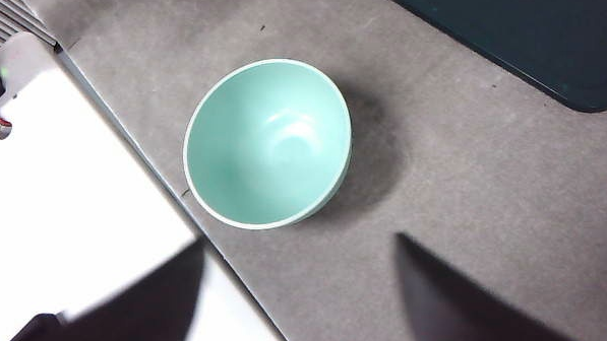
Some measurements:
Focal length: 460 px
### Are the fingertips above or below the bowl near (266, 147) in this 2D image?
below

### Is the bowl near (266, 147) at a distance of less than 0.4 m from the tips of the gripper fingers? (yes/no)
yes

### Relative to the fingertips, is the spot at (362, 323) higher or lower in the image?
lower

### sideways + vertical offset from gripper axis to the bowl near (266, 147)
left by 0.026 m / down by 0.064 m

